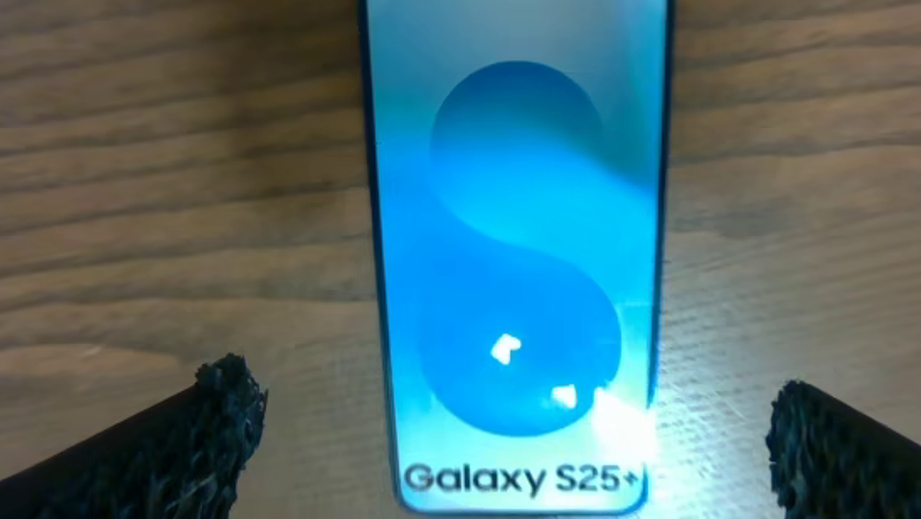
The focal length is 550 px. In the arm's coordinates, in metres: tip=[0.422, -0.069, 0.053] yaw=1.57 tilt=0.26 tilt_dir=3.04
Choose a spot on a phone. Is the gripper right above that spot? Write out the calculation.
Phone: at (516, 31)
Where the gripper would land: (505, 301)
Offset right in the image ≈ 0.002 m
Offset up in the image ≈ 0.070 m
Image right, in the arm's axes = (cos(yaw), sin(yaw)) = (cos(1.57), sin(1.57)) = (0.001, 1.000)
Image up, in the arm's axes = (-sin(yaw), cos(yaw)) = (-1.000, 0.001)
Move = offset right * image right + offset up * image up = 0.002 * (0.001, 1.000) + 0.070 * (-1.000, 0.001) = (-0.070, 0.002) m
Target = tip + move = (0.422, -0.069) + (-0.070, 0.002) = (0.352, -0.067) m
Length of the move = sqrt((-0.070)^2 + 0.002^2) = 0.070 m
Lined up (within 0.02 m)? 0.070 >= 0.02, so no
